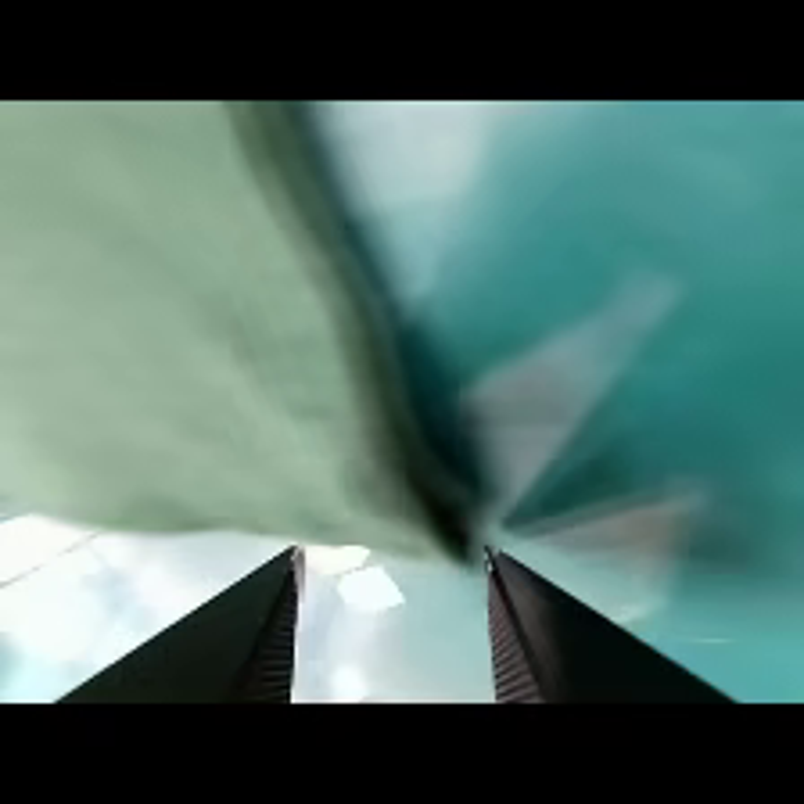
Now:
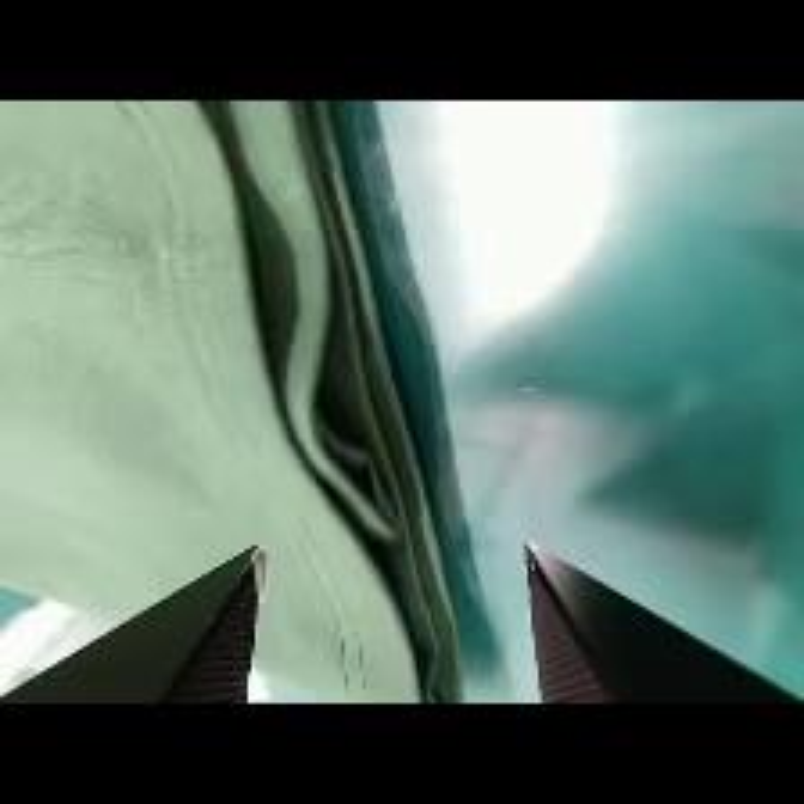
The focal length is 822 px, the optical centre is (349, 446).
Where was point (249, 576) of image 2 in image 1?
on the gripper
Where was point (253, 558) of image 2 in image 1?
on the gripper
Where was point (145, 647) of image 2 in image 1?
on the gripper
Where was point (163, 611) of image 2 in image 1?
on the gripper
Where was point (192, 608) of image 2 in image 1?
on the gripper
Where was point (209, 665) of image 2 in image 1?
on the gripper
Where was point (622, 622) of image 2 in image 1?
on the gripper
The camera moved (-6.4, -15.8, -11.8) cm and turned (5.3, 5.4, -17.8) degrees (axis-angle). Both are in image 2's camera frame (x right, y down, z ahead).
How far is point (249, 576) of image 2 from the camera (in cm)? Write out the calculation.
Match in image 1: it moves with the camera, so can't triangulate
Depth ~ 15.2 cm
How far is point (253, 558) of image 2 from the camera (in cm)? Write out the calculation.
Match in image 1: it moves with the camera, so can't triangulate
Depth ~ 16.0 cm
